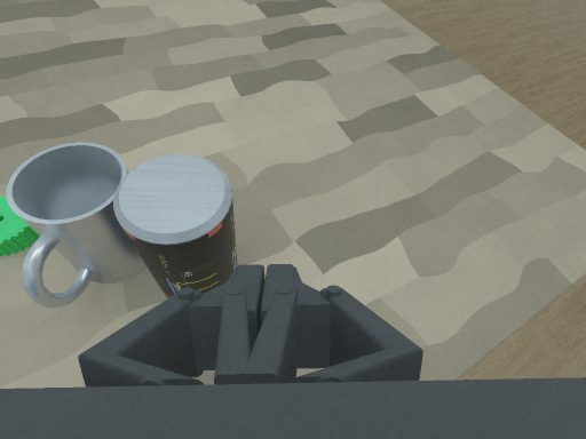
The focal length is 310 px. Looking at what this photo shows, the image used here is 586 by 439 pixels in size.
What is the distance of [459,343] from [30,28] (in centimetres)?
68.2

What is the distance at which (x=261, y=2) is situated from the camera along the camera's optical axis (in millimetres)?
588

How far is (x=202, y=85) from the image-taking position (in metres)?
0.432

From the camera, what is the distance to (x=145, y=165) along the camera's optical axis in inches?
7.42

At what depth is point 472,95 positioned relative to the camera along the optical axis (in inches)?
19.56

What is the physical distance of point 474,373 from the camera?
0.998m

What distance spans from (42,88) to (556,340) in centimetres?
152.9

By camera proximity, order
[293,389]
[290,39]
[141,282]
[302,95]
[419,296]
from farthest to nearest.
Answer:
[290,39] > [302,95] > [419,296] > [141,282] > [293,389]

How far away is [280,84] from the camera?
45.4 centimetres

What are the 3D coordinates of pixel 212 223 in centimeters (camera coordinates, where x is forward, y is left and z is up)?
(17.4, 4.5, -0.2)

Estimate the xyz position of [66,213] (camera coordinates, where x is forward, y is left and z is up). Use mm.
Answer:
(258, 186, 5)

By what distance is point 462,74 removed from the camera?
1.734ft

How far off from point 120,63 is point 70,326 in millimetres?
363

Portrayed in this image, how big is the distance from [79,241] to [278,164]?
217 millimetres

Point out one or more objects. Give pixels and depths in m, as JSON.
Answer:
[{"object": "can", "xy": [180, 221], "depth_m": 0.170}, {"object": "gear", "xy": [14, 231], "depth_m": 0.263}, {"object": "mug", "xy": [81, 238], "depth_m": 0.207}]

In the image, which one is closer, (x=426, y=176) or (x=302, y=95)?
(x=426, y=176)

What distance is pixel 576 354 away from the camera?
1.070m

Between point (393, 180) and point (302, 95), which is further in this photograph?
point (302, 95)
